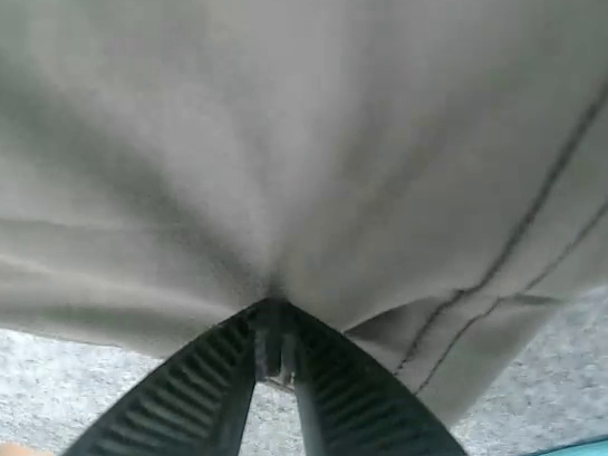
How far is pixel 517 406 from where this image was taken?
160mm

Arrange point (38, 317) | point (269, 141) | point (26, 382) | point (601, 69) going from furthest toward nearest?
point (26, 382) > point (38, 317) > point (269, 141) > point (601, 69)

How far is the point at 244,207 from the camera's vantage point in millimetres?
127

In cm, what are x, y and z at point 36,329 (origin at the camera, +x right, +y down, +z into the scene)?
(-8.7, 3.3, 16.5)

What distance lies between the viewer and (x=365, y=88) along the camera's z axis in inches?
4.09

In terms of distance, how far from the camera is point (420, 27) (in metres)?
0.10

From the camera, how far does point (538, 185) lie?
0.356 feet

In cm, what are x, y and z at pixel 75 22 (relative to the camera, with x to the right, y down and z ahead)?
(-4.9, -4.4, 10.9)

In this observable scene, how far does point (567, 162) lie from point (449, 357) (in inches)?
2.44

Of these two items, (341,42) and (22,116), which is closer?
(341,42)

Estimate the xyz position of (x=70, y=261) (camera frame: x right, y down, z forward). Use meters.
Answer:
(-0.067, 0.010, 0.147)

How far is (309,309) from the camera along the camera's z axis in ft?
0.46

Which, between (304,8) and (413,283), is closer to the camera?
(304,8)

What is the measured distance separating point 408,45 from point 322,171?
34 mm

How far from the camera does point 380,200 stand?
0.12 metres

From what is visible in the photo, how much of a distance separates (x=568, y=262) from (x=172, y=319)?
110mm

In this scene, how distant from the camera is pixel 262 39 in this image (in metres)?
0.10

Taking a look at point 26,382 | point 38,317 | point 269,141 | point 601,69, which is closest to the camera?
point 601,69

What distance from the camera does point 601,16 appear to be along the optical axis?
0.09 meters

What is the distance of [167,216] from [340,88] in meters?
0.06

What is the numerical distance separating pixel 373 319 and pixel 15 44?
4.31 inches

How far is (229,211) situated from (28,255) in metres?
0.06

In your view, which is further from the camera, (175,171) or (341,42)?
(175,171)
